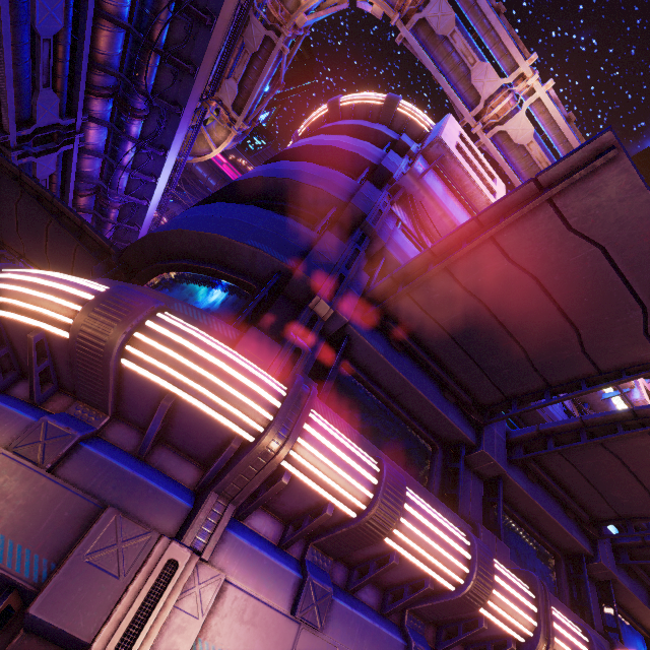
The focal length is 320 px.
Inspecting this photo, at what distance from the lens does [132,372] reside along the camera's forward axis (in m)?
3.30

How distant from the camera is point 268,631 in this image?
11.0ft

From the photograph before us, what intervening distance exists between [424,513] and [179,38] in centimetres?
1417

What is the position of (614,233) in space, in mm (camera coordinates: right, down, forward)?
(3924, -1244, 4398)

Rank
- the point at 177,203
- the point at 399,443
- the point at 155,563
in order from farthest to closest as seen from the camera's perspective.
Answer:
the point at 177,203 > the point at 399,443 > the point at 155,563

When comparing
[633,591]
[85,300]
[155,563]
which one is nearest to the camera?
[155,563]

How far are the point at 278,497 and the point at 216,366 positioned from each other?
174 centimetres

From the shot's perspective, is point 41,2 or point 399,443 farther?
point 41,2

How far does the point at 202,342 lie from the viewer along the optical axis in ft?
11.3

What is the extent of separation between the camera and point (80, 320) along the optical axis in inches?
126

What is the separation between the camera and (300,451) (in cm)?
349

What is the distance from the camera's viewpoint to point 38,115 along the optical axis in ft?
31.1

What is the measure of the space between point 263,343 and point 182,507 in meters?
2.05

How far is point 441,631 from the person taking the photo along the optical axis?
4688 millimetres

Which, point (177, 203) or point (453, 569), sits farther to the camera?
point (177, 203)

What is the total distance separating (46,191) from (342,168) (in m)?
7.92

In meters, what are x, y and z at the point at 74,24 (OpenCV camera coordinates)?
(-7.15, -8.57, 9.28)

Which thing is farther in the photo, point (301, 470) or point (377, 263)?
point (377, 263)

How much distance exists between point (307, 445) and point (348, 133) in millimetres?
12179

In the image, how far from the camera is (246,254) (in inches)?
228

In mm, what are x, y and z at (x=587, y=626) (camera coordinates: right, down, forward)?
(5551, 6366, 6871)

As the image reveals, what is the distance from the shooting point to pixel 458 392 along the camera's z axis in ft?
22.9

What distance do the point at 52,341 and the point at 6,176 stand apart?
7.70 metres
